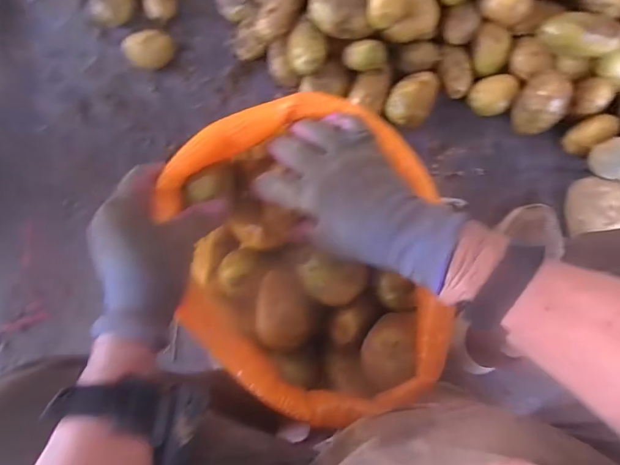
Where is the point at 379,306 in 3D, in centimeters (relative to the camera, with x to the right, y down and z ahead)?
(7.3, 7.8, 42.6)

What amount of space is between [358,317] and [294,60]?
0.401 m

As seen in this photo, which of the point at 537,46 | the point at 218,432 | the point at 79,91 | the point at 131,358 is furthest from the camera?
the point at 79,91

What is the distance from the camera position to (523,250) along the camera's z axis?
0.264 meters

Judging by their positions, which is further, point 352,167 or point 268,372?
point 268,372

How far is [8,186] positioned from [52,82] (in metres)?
0.209

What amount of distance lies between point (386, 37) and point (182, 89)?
360mm

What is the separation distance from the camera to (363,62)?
0.606 meters

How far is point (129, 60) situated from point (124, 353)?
0.617 metres

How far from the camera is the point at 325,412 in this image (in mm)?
381

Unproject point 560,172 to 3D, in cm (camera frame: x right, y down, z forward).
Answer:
(37.7, -9.0, 61.0)

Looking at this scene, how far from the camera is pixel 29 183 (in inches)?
28.63

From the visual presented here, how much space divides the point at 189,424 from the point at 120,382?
0.072 m

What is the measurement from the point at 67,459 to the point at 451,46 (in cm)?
66.3

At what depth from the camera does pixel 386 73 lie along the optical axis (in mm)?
617

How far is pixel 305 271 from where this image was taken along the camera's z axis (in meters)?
0.414

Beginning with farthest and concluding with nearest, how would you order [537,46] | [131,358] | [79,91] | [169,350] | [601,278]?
[79,91] > [169,350] > [537,46] > [131,358] > [601,278]

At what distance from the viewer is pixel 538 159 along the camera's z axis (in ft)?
2.034

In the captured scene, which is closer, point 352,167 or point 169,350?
point 352,167

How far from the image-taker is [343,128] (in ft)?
1.061

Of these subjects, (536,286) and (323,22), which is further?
(323,22)

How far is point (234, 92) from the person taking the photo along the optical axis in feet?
2.303

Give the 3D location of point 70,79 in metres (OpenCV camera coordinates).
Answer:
(-0.448, -0.286, 0.760)
